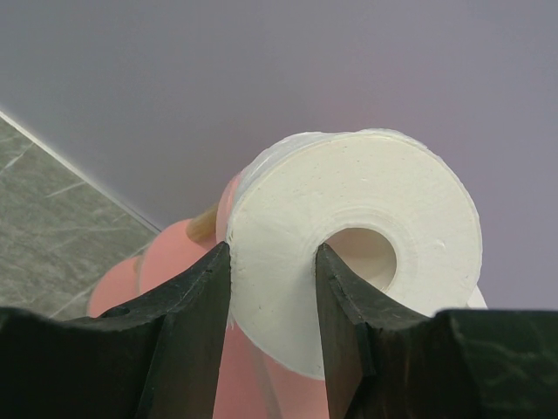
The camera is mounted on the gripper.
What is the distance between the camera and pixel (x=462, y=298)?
15.0 centimeters
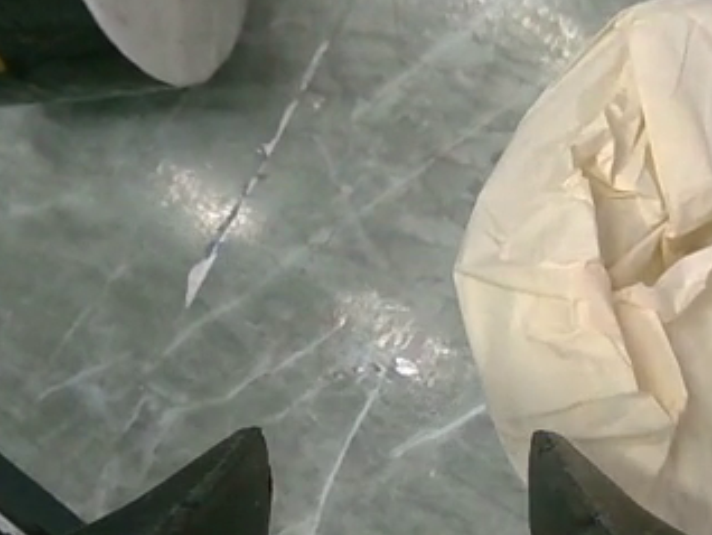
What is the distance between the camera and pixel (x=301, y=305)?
32.0 centimeters
